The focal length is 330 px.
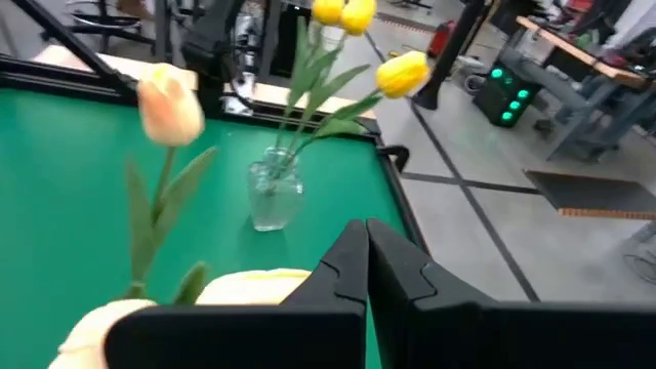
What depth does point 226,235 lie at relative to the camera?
490mm

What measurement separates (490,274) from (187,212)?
162.2 centimetres

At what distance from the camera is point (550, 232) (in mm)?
2083

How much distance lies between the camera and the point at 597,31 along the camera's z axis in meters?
2.934

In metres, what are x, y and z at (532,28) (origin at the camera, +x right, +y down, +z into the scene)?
(1.883, -1.417, 3.025)

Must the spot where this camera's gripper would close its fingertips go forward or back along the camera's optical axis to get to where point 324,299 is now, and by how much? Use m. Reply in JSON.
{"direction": "back", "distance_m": 0.049}

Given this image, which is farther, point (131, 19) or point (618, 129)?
point (618, 129)

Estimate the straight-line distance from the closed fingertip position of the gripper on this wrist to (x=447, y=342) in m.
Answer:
0.061

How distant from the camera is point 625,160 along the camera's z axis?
3267 millimetres

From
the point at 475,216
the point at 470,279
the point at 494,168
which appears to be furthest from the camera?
the point at 494,168

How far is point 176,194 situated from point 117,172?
1.236 feet

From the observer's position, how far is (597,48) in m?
2.721

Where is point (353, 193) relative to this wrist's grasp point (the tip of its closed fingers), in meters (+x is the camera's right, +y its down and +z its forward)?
(0.040, 0.000, 0.526)

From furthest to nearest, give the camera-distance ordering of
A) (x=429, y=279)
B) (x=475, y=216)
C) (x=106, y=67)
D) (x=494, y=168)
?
(x=494, y=168) → (x=475, y=216) → (x=106, y=67) → (x=429, y=279)

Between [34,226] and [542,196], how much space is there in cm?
273.2

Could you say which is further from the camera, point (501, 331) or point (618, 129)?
point (618, 129)

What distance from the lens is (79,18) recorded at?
2.074m

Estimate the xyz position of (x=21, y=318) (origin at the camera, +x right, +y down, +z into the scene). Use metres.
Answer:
(-0.319, 0.141, 0.346)

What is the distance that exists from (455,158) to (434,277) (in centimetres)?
257.0

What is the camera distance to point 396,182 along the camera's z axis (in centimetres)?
67.1

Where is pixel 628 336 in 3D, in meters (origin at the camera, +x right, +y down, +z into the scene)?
(0.032, 0.016, 0.035)

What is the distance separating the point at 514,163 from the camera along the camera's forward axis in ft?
8.641

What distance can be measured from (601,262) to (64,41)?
2.632m

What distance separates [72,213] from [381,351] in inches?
20.37

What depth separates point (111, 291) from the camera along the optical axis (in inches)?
15.30

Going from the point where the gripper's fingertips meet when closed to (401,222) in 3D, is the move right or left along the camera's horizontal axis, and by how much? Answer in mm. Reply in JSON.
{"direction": "right", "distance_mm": 125}

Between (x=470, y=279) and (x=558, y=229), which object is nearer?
(x=470, y=279)
